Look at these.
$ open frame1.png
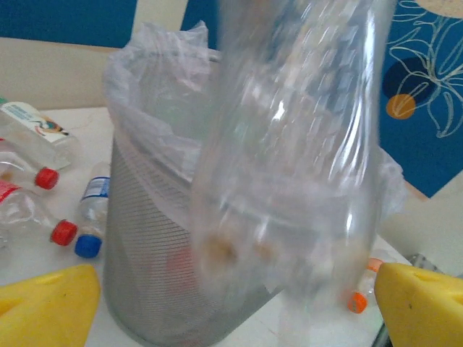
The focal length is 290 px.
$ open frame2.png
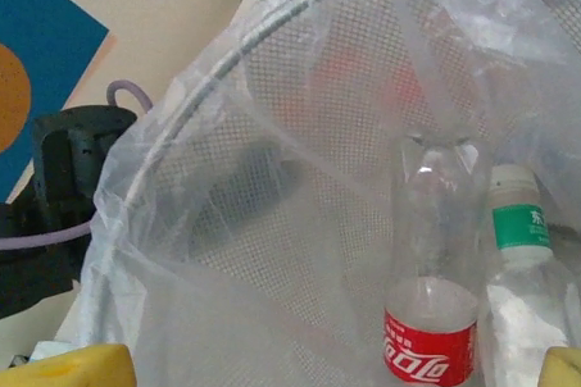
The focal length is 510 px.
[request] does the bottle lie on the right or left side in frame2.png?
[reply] Right.
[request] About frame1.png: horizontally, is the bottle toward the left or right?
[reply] Left.
